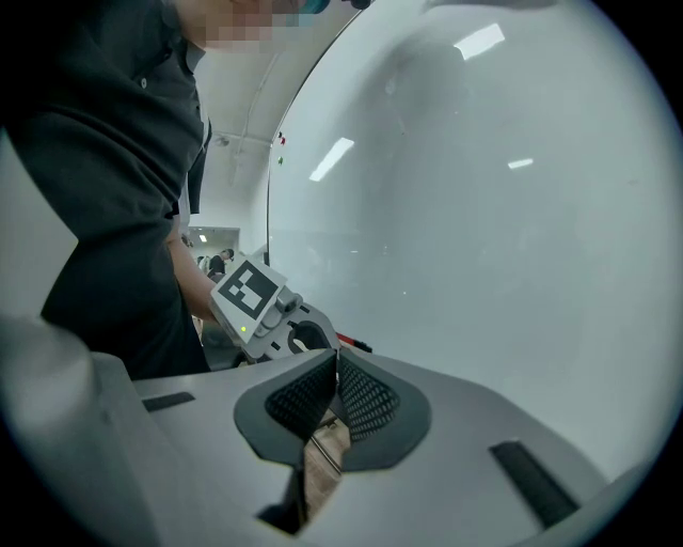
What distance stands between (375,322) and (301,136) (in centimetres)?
48.6

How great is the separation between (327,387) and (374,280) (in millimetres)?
137

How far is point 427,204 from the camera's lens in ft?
0.450

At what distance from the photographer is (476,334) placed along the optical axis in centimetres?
10.7

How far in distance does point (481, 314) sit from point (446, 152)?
145 millimetres

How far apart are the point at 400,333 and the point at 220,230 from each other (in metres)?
4.031

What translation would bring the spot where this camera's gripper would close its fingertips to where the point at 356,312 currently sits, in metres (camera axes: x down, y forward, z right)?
(0.007, 0.124, 0.028)

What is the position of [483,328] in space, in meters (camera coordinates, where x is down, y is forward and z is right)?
(0.047, 0.103, 0.116)

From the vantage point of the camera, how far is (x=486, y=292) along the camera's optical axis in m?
0.102

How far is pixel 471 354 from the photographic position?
0.359 feet

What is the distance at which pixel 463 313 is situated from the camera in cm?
11.7

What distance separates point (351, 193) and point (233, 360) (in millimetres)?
1004

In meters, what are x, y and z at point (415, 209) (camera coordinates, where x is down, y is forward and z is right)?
(-0.062, 0.148, 0.073)

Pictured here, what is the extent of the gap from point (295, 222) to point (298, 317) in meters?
0.279

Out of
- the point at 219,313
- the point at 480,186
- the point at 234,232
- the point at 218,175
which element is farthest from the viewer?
the point at 234,232

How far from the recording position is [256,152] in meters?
2.053

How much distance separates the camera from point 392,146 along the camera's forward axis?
15.7 centimetres

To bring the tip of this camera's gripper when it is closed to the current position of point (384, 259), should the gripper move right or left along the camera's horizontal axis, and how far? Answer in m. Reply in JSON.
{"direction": "right", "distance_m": 0.057}

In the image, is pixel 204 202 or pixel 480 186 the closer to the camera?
pixel 480 186

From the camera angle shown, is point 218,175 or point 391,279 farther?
point 218,175

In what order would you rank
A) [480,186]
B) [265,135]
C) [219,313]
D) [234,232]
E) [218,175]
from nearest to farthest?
1. [480,186]
2. [219,313]
3. [265,135]
4. [218,175]
5. [234,232]

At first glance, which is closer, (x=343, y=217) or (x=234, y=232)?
(x=343, y=217)

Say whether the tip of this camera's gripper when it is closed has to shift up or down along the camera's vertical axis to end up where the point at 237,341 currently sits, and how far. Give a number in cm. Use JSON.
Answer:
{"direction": "down", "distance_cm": 3.1}

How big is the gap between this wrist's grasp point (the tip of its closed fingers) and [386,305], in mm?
101

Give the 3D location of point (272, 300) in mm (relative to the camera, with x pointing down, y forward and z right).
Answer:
(35, 181, -83)

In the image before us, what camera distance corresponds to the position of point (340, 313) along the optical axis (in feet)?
0.865

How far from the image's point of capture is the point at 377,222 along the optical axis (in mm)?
190
